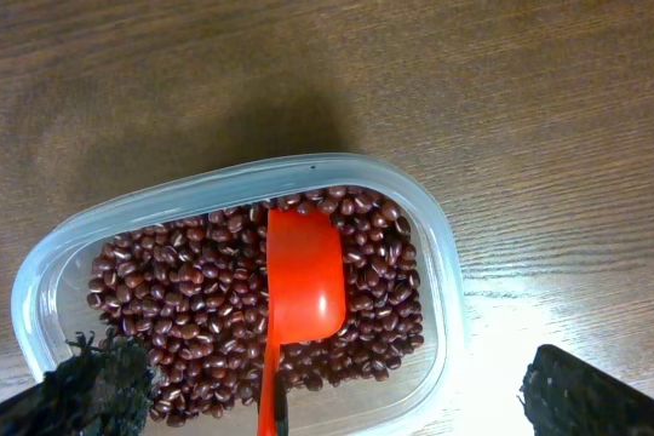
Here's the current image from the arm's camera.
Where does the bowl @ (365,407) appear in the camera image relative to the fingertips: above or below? below
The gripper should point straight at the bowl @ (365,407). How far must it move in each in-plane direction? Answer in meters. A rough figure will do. 0.01 m right / 0.07 m down
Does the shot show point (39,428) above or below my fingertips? below
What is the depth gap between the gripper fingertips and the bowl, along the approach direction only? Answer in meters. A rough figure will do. 0.05 m
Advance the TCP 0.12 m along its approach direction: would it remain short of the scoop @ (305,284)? no
